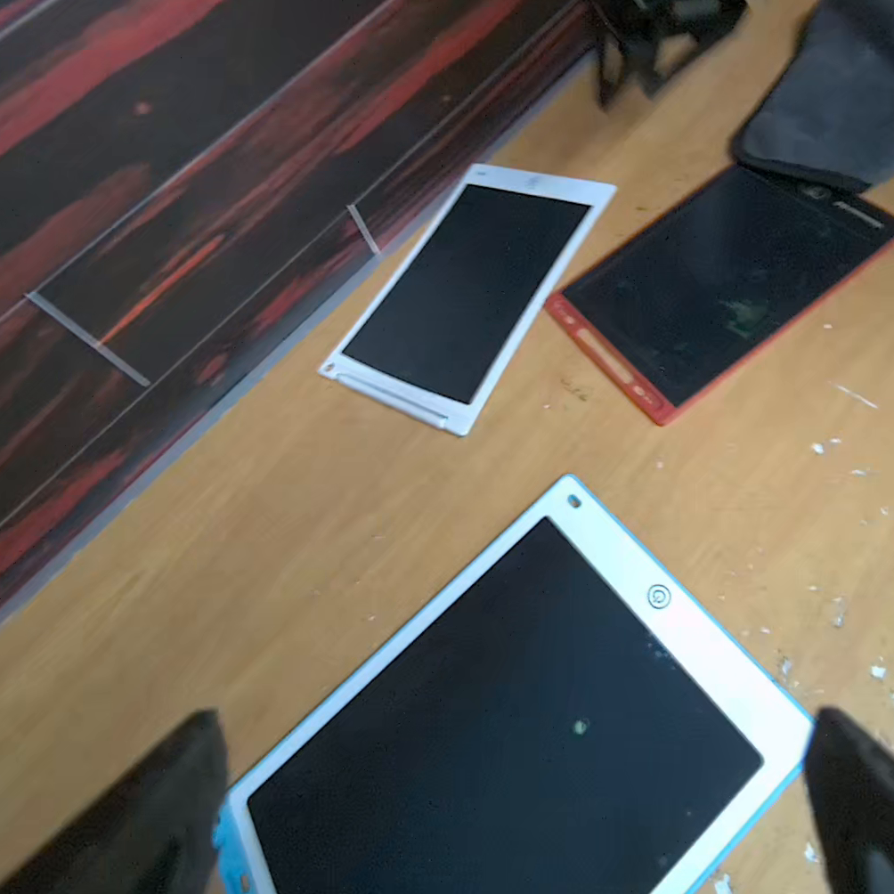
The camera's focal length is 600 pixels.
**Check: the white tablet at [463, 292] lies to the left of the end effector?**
yes

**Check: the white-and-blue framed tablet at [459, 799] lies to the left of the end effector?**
yes

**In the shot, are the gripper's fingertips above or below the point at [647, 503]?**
In the shot, the gripper's fingertips are below the point at [647, 503].

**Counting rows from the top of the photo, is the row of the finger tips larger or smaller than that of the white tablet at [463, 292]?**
The row number is larger for the finger tips.

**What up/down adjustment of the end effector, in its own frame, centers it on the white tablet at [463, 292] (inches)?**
Shift 2.5 in down.

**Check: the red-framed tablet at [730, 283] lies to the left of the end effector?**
no

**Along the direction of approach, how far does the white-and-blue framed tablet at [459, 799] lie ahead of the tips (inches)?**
4.9 in forward.

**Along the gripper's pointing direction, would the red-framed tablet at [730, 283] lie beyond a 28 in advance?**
no

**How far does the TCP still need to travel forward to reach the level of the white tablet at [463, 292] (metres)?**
Still 0.421 m.

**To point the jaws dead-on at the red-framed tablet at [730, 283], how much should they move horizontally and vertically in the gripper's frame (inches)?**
You'd move 6.4 in right and 1.4 in down.

